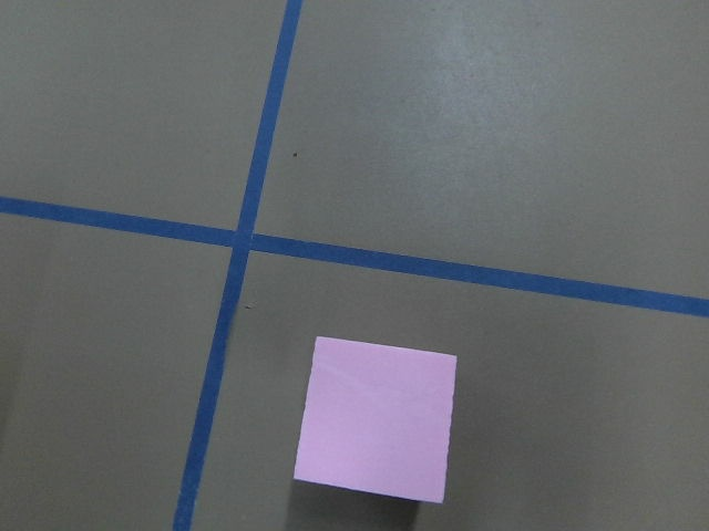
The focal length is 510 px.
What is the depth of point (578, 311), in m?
0.282
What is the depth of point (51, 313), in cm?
29.6
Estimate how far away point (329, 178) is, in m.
0.304
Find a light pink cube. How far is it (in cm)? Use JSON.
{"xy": [374, 431], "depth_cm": 21.7}
